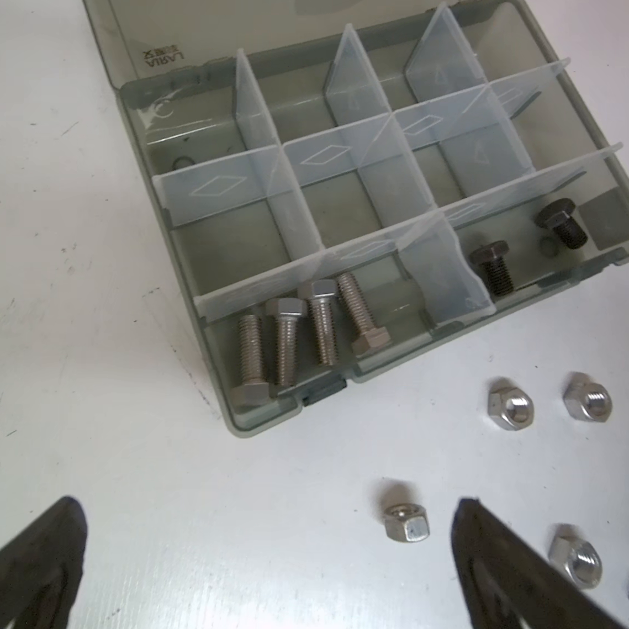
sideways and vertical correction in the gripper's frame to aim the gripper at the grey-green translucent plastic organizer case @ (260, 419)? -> left by 0.2 inches; down by 1.5 inches
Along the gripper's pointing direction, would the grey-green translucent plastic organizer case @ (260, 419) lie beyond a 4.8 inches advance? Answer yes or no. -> no
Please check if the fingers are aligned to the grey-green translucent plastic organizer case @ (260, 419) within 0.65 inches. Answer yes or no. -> no
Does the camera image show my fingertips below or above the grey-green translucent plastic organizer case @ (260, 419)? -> below
